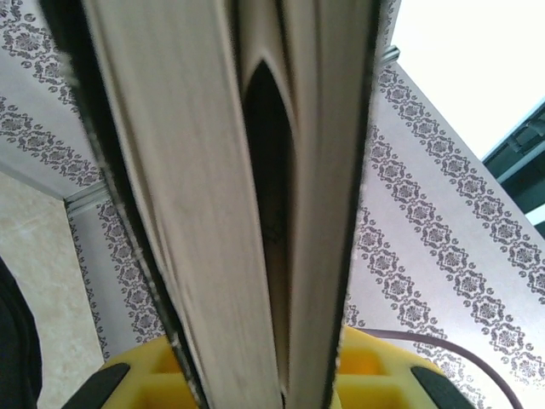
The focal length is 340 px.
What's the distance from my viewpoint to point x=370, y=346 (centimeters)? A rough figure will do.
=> Approximately 7 cm.
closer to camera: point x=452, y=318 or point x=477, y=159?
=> It's point x=452, y=318.
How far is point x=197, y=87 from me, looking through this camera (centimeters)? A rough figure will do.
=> Approximately 4 cm.
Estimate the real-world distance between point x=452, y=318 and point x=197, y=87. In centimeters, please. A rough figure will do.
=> 78 cm
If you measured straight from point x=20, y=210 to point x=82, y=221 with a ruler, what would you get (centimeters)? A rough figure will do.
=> Approximately 22 cm.
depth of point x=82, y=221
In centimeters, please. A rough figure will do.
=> 86 cm from the camera.
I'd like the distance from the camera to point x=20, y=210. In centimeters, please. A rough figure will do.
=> 64 cm, roughly.
